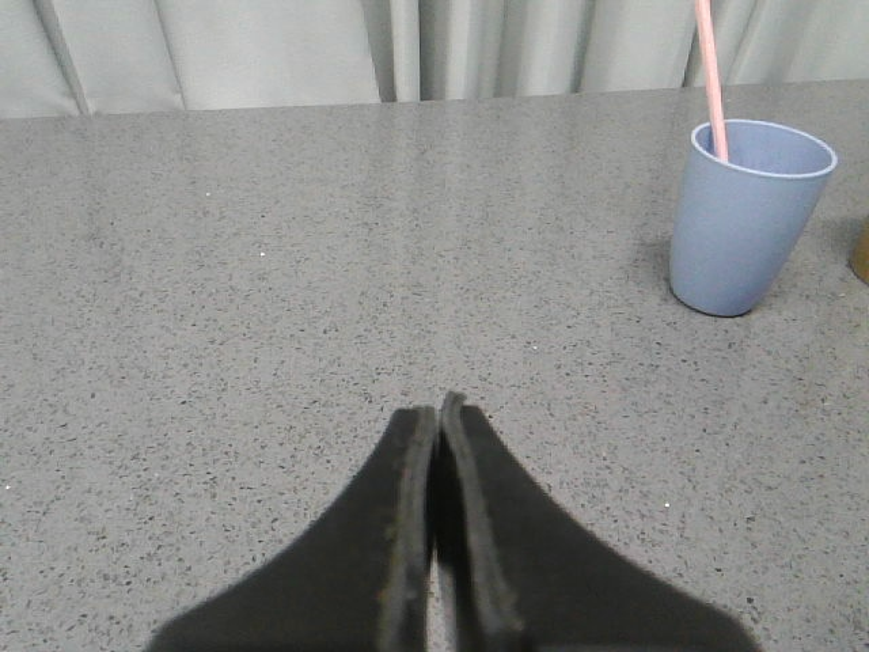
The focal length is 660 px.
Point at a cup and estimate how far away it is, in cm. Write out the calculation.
Position in the image: (747, 207)
Edge pixels: (685, 302), (776, 124)
Size in the image = sqrt((776 - 685)^2 + (302 - 124)^2) = 200 px
Real size: about 12.0 cm
Depth = focal length * real size / size in the image = 660 * 12.0 / 200 = 39.6 cm
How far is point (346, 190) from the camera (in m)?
0.548
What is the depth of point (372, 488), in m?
0.089
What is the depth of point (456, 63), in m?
0.719
